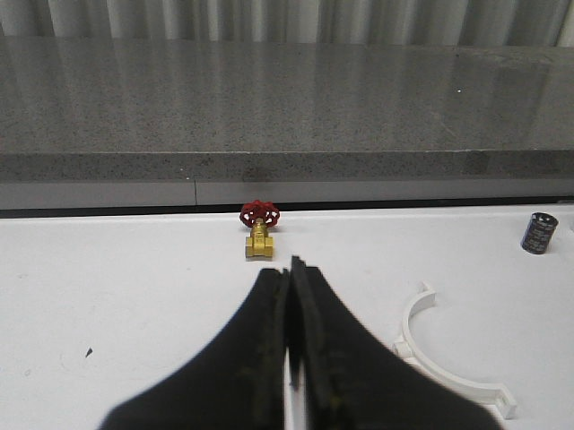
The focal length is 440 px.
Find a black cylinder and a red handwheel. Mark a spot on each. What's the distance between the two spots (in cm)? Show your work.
Black cylinder: pixel (543, 224), depth ≈ 53.1 cm
Red handwheel: pixel (256, 210), depth ≈ 55.6 cm
Gap in the image plane ≈ 34.6 cm
Depth gap = 55.6 − 53.1 = 2.5 cm
Straight-line distance = √(gap in the image plane² + depth gap²) = √(34.6² + 2.5²) = 34.7 cm
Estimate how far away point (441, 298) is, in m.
0.48
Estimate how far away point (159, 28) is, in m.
1.05
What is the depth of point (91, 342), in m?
0.42
